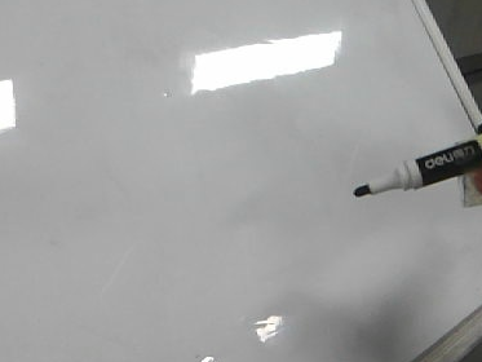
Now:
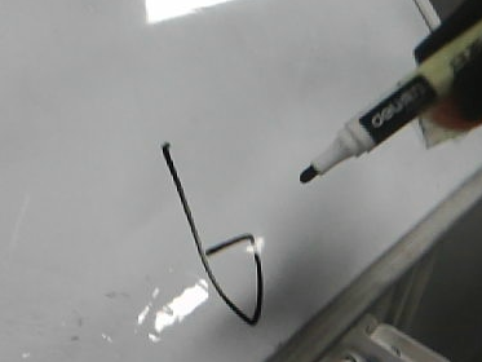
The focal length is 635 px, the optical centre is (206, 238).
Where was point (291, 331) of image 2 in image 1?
out of view
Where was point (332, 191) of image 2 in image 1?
[376, 283]
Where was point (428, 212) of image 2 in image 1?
[467, 317]
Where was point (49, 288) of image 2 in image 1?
[108, 357]
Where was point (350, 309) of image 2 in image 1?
out of view
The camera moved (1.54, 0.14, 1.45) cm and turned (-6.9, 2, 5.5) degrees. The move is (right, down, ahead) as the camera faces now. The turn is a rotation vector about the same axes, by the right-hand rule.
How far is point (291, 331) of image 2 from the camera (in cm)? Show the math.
In image 1: out of view, so can't triangulate
Estimated depth ≈ 32.2 cm
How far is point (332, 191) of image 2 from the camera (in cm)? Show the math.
In image 1: (376, 283)
Lens distortion: small
Corrected for the turn = (376, 283) rotated by (6.9, -2, -5.5) degrees = (352, 191)
Parallax in x = 352 − 332 = 20 px
Pixels from centre = 352 − 206 = 146 px
Depth = (focal length × move right − pixels from centre × move ahead) / parallax = (635 × 1.54 − 146 × 1.45) / 20 = (977.9 − 211.7) / 20 = 766.2 / 20 = 38.3 cm
